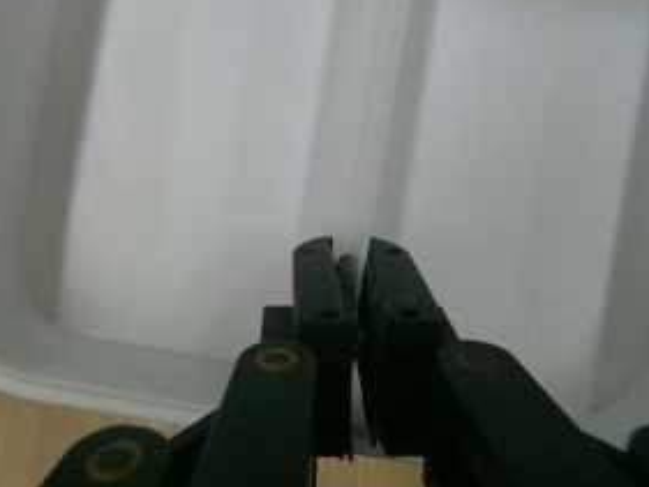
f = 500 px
<question>I'm checking: the spot at pixel (77, 435) further than 10 cm from the camera?</question>
<answer>yep</answer>
<question>Quick one: depth of the spot at pixel (51, 448)? Give it in cm. A rough figure will do.</question>
<answer>28</answer>
<question>Can you tell how far the spot at pixel (40, 414) is from the camera? Give it in cm. A rough figure will do.</question>
<answer>28</answer>
<question>Report the depth value at the spot at pixel (342, 474). Give it in cm. A rough figure will do.</question>
<answer>27</answer>
<question>What depth would a depth sensor at the camera report for the spot at pixel (58, 425)? Give it in cm. A rough figure will do.</question>
<answer>28</answer>
<question>Which is closer to where the photo was taken from, the spot at pixel (326, 333) or the spot at pixel (15, 421)?</question>
<answer>spot at pixel (326, 333)</answer>
<question>Tell me the distance between the spot at pixel (342, 474) and the spot at pixel (40, 414). Give it in cm. A rough figure will do.</question>
<answer>18</answer>
